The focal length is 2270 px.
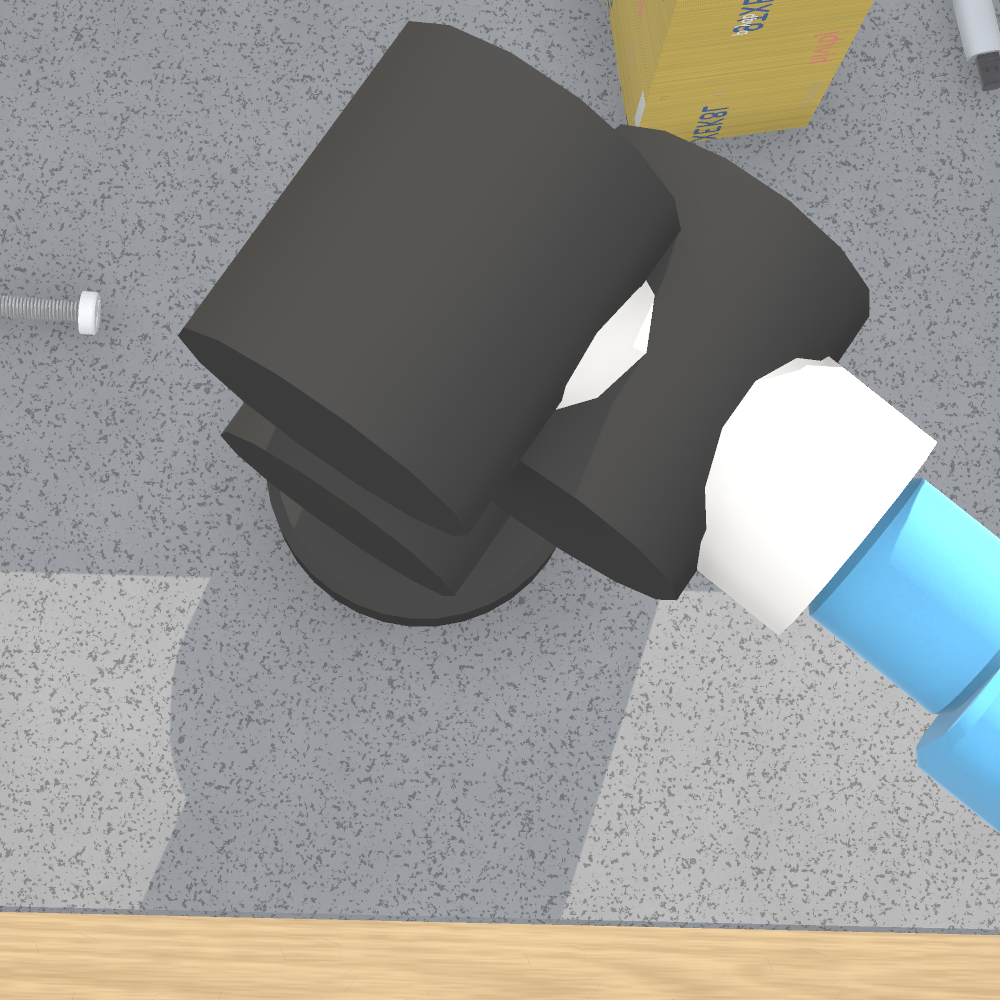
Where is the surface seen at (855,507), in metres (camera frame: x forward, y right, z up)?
(0.539, 0.084, -0.002)

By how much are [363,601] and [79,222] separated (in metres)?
0.178

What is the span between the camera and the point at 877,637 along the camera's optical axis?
21.77 inches

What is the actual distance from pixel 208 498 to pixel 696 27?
24.0 cm

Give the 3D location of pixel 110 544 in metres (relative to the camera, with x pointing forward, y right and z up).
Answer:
(0.800, -0.137, -0.016)

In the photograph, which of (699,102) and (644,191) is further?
(699,102)

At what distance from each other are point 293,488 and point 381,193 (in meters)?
0.179

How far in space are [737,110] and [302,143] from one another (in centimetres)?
15.8

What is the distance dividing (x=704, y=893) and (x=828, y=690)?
8.4 centimetres

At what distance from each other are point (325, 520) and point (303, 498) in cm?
1.8

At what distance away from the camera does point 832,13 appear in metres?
0.717

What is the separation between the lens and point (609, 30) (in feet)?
2.746

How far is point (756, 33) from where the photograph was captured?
28.55 inches

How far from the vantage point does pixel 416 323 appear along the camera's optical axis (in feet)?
1.609

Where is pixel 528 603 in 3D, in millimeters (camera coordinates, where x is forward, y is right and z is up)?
(803, 10, -37)

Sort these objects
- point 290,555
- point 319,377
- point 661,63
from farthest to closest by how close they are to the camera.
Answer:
point 290,555, point 661,63, point 319,377

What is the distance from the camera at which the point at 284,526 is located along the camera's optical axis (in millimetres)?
771

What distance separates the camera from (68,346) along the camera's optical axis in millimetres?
811

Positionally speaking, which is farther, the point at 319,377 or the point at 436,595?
the point at 436,595

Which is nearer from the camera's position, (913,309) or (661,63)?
(661,63)

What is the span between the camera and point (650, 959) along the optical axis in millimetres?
1568

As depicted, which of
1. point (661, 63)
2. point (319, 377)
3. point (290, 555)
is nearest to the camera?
point (319, 377)

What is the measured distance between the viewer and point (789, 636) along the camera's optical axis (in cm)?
80.4
